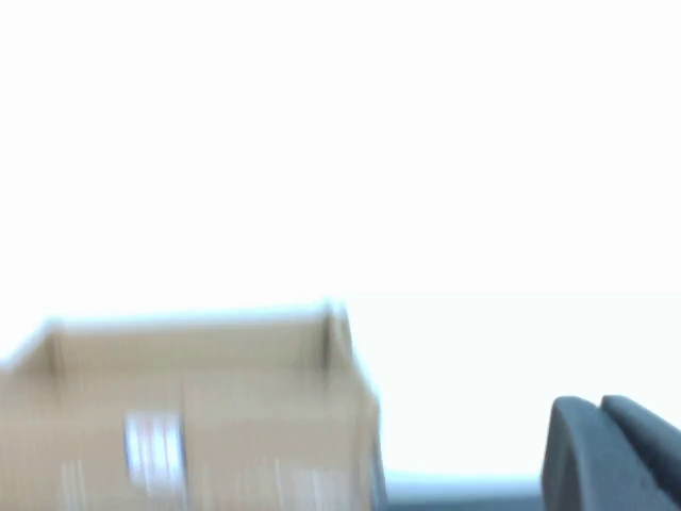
- Range to the spot at pixel column 225, row 342?
- 24.3 inches.
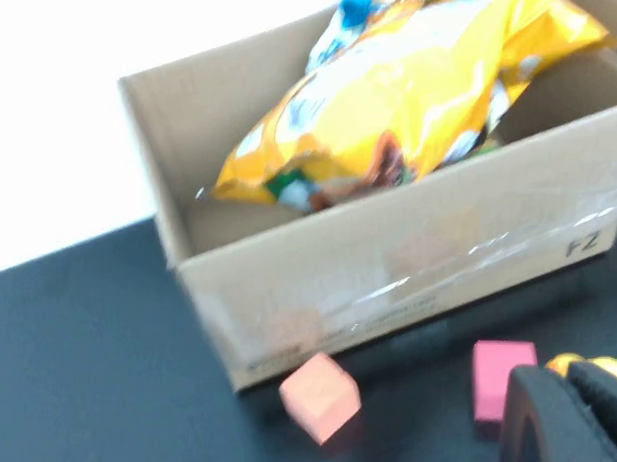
- Range to the spot at pixel column 534, row 450?
- 3.8 inches.
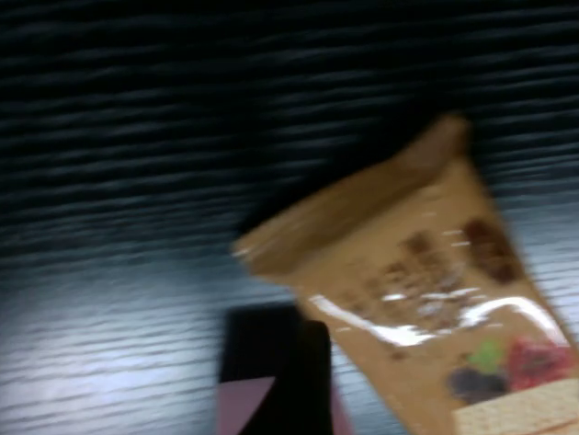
- Range to the spot at pixel column 26, row 361?
- 6.2 inches.
